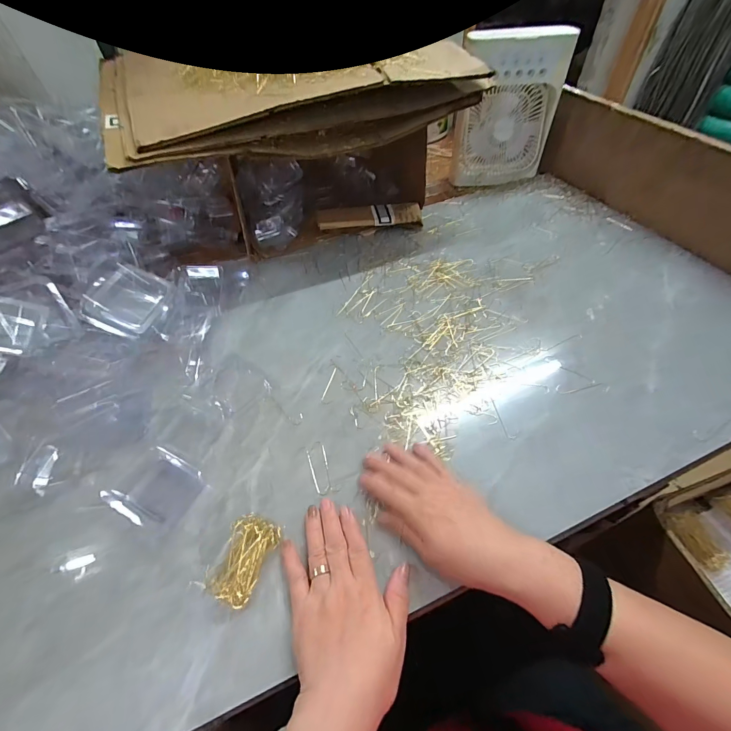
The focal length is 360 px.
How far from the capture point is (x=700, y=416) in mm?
410

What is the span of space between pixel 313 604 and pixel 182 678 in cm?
11.9

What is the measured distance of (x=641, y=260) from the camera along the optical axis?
2.005ft

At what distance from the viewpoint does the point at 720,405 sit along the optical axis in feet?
1.364

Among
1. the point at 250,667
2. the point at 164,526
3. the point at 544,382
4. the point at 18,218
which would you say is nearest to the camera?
the point at 250,667

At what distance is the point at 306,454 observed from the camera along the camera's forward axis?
15.99 inches

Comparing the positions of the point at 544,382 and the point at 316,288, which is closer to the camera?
the point at 544,382

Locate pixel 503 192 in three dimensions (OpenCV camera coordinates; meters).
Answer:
(0.303, -0.381, 0.785)

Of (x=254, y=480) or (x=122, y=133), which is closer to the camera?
(x=254, y=480)

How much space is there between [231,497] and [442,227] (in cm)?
58.7

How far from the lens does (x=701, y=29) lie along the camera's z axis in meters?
1.173

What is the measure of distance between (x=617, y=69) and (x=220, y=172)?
1.571 m

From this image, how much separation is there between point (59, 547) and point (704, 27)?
2.081 meters

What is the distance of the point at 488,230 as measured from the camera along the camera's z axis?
0.686m

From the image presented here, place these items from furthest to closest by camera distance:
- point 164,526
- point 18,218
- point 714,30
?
1. point 714,30
2. point 18,218
3. point 164,526

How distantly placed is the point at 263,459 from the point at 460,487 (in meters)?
0.217

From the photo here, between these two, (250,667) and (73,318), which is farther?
(73,318)

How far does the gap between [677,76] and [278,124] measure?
1.604m

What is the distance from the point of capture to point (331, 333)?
52.8cm

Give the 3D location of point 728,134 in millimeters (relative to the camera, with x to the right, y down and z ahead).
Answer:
(1291, -822, 1271)

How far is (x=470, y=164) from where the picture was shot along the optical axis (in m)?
0.814

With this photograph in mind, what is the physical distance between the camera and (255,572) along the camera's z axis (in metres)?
0.325

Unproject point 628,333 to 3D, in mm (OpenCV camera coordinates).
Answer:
(368, -44, 500)
